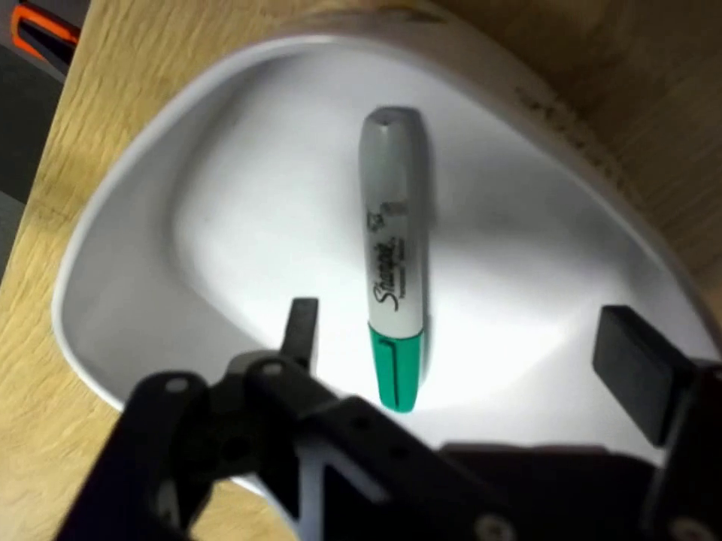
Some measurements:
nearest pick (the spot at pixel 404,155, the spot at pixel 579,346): The spot at pixel 404,155
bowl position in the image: 258,194
